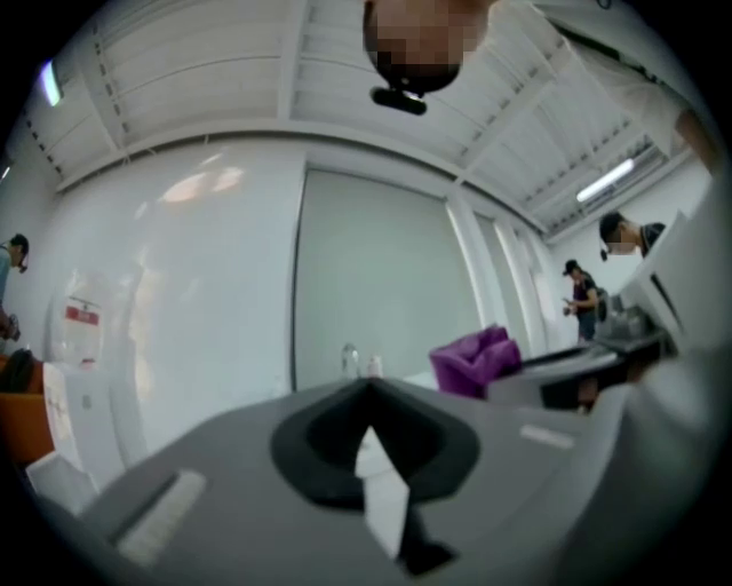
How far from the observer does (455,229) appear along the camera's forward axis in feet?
5.593

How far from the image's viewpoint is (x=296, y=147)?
3.632 feet

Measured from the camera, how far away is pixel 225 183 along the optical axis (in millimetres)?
838

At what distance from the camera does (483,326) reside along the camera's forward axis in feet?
4.610

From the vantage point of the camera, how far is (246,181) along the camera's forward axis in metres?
0.894

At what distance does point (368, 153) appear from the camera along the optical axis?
1.345 metres

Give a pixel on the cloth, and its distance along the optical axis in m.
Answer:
(474,357), 0.117 m

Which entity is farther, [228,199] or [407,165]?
[407,165]

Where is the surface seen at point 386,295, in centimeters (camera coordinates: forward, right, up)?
(120.0, 12.8, -1.7)

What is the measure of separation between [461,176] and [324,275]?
1934 mm

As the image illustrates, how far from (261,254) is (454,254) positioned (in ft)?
5.349

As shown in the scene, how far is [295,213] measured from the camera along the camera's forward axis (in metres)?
0.976

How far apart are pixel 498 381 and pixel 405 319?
1114 millimetres

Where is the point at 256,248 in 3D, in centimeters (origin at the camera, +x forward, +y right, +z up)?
(81.7, -59.5, 23.9)

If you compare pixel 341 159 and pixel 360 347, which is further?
pixel 341 159

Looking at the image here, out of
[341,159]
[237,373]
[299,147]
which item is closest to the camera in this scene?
[237,373]

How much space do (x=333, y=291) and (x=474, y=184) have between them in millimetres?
2260

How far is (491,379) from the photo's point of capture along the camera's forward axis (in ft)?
0.354
